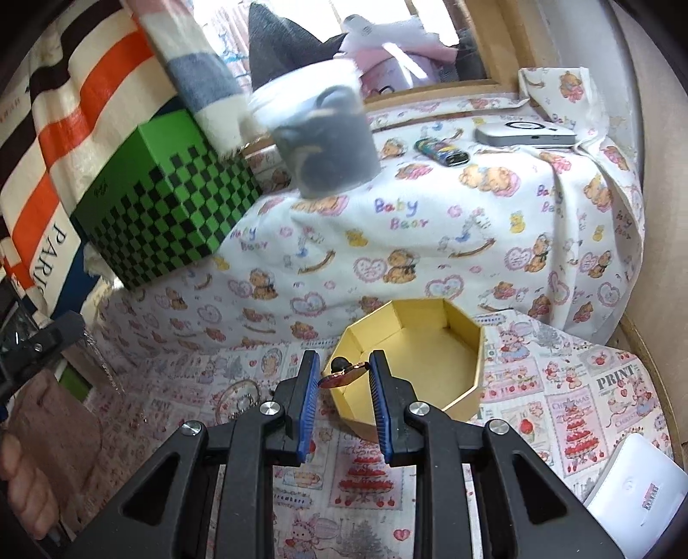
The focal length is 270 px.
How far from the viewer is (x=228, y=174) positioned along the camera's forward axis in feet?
0.774

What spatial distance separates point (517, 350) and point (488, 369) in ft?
0.112

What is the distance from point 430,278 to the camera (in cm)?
22.6

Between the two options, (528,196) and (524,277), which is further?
(524,277)

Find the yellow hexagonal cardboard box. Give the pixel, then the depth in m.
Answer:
(469,370), 0.191 m

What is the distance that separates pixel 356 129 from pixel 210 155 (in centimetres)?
14.3

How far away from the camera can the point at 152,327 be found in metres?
0.331

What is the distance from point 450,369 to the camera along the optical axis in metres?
0.200

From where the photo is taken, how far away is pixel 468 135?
8.58 inches

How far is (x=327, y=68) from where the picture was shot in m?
0.136

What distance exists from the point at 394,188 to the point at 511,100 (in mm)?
218

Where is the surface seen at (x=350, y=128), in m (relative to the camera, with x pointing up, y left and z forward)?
(0.121, -0.004, 0.172)

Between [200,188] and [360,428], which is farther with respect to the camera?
[200,188]

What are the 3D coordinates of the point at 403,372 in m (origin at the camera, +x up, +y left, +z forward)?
(-0.072, -0.051, 0.219)

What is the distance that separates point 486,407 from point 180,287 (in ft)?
1.080

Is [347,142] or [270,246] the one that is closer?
[347,142]

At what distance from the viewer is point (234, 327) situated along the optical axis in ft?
0.993

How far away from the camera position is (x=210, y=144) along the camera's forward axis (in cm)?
20.0
